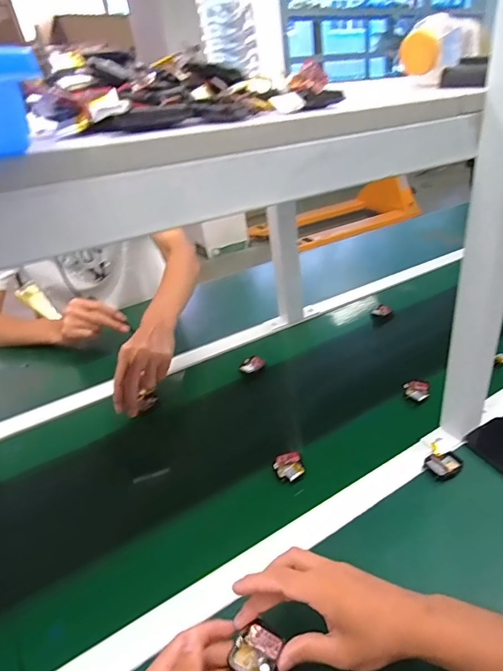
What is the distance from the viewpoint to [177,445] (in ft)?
3.478

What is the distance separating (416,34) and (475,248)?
22.2 centimetres

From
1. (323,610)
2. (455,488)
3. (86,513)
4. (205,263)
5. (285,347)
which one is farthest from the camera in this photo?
(205,263)

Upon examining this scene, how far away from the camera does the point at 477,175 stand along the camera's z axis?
0.418 m

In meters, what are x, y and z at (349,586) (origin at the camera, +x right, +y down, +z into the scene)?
(0.080, 0.203, 0.333)

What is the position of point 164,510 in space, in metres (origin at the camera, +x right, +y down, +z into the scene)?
(-0.196, 0.417, 1.057)

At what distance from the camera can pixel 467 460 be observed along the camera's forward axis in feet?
1.698

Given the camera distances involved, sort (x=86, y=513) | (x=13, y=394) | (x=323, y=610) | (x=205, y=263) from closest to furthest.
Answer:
1. (x=323, y=610)
2. (x=86, y=513)
3. (x=13, y=394)
4. (x=205, y=263)

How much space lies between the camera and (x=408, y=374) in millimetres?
863

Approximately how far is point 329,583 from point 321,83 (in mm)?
393

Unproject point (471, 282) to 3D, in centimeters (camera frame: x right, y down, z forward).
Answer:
(24.6, -5.8, 46.1)

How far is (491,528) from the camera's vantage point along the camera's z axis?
0.469 m

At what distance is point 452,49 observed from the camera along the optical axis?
533 millimetres

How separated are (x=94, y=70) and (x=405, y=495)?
1.711 ft

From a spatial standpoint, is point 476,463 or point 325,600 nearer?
point 325,600

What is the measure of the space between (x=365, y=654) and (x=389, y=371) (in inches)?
24.73

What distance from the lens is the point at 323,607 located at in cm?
32.7

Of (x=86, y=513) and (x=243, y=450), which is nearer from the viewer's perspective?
(x=86, y=513)

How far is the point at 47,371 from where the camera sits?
91.1 centimetres

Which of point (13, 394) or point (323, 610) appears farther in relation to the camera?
point (13, 394)

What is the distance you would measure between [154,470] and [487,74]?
980 millimetres

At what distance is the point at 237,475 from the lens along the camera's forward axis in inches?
41.57

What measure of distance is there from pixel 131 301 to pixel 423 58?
844 millimetres
